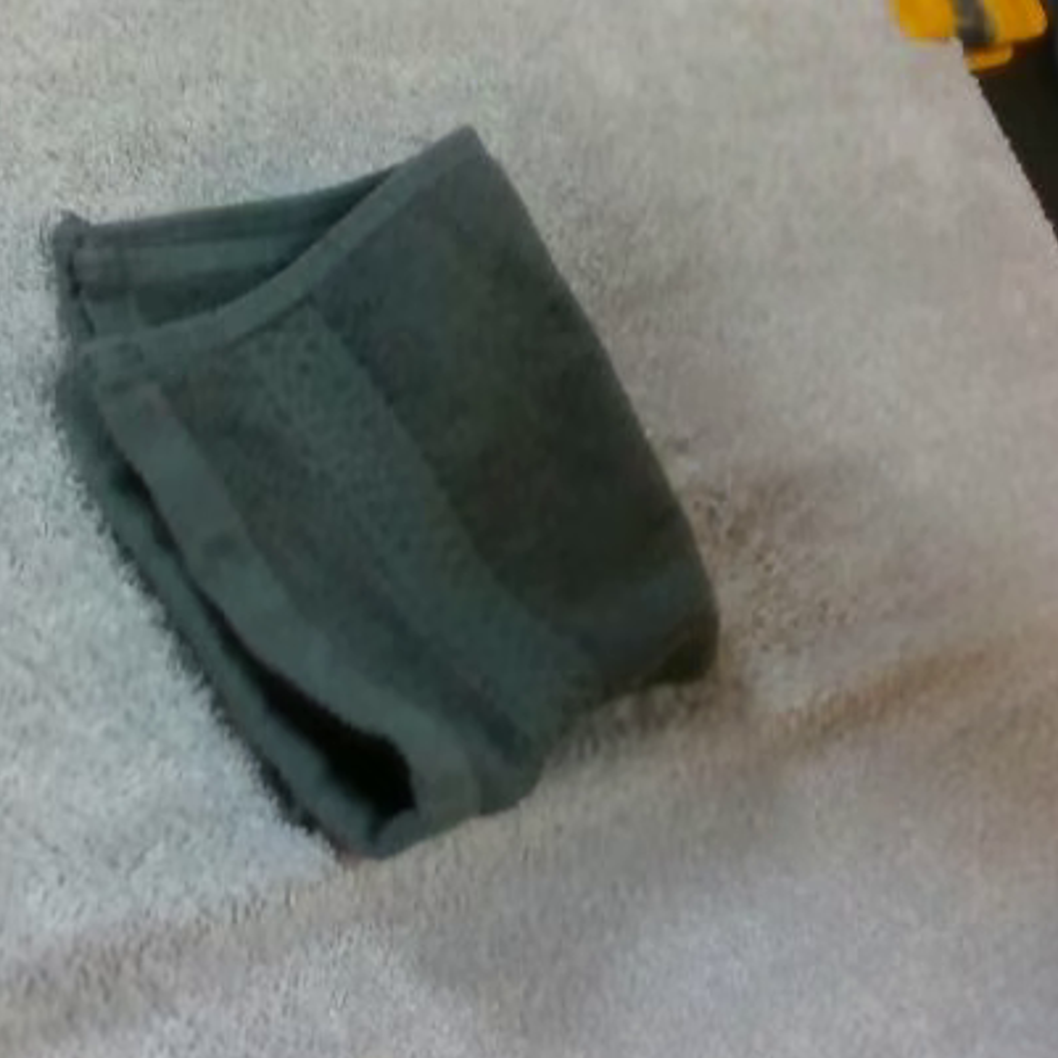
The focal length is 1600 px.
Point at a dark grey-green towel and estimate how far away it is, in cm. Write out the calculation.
Pixel: (368, 457)
Edges: (240, 207), (531, 787)
Size in pixels = sqrt((531 - 240)^2 + (787 - 207)^2) = 649 px
True size ≈ 15.3 cm
Distance from the camera = focal length * true size / size in pixels = 1600 * 15.3 / 649 = 37.7 cm
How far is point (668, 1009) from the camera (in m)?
0.402
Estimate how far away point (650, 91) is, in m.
0.498
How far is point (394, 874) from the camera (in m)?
0.370
